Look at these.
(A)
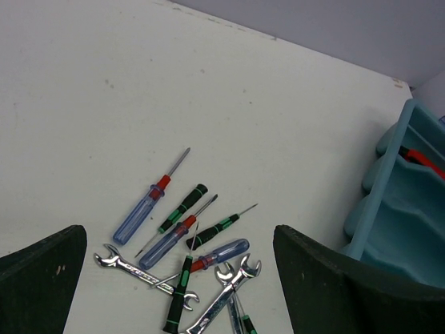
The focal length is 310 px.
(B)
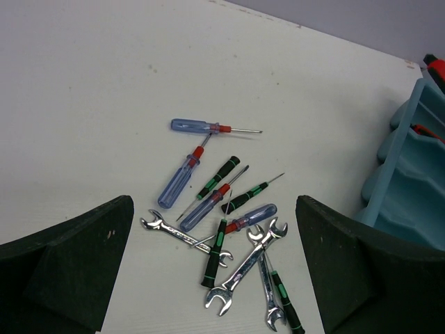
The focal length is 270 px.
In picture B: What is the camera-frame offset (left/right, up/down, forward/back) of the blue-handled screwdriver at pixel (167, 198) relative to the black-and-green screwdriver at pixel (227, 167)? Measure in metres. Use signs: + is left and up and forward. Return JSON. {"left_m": 0.087, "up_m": -0.046, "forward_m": -0.059}
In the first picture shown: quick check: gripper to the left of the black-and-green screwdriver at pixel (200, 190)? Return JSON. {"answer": true}
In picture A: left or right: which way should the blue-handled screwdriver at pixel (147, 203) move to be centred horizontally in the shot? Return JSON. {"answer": "right"}
